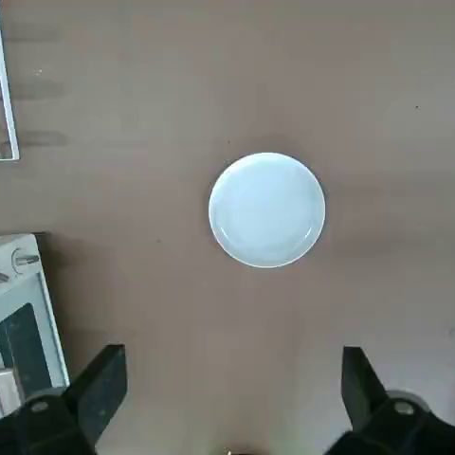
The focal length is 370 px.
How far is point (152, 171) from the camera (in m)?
0.585
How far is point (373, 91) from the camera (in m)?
0.566
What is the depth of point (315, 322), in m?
0.648
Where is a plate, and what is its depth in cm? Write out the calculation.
Position in the image: (267, 203)
Endpoints: (209, 210), (324, 210)
Size in pixels = 324 - 209 = 115 px
True size: about 18.4 cm
Distance from the camera = focal length * true size / size in pixels = 370 * 18.4 / 115 = 59.2 cm
